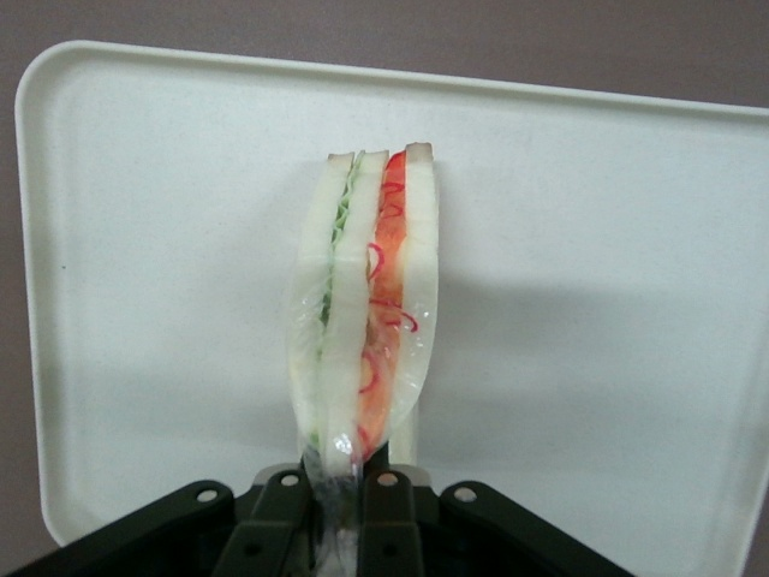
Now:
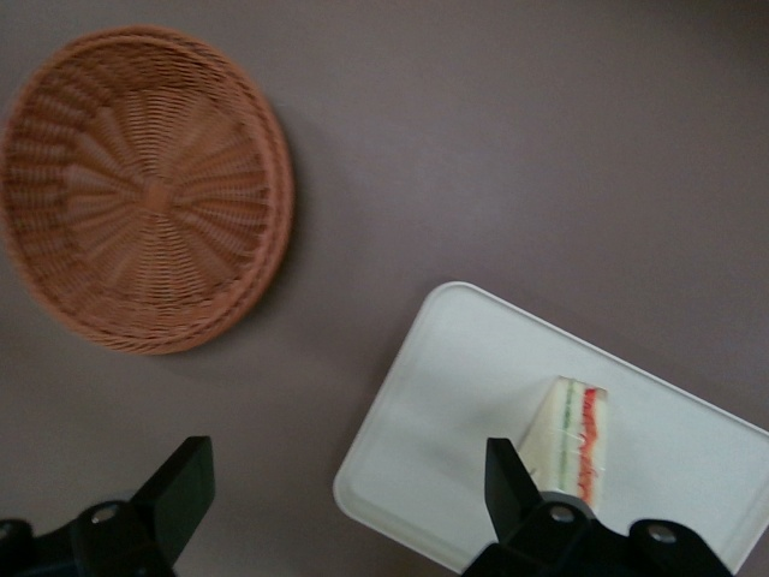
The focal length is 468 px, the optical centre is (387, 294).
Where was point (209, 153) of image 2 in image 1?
out of view
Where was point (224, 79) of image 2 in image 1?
out of view
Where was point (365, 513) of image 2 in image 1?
hidden
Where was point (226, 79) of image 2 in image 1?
out of view
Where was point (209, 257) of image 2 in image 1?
out of view
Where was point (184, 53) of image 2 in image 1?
out of view
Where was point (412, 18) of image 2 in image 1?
out of view
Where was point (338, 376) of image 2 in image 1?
out of view
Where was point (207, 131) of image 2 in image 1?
out of view
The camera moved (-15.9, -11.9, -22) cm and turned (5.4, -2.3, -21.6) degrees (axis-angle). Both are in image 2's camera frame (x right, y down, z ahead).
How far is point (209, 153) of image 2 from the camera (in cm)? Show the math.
Match in image 1: out of view, so can't triangulate
Estimated depth ≈ 45.1 cm
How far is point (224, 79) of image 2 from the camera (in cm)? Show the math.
Match in image 1: out of view, so can't triangulate
Estimated depth ≈ 40.4 cm
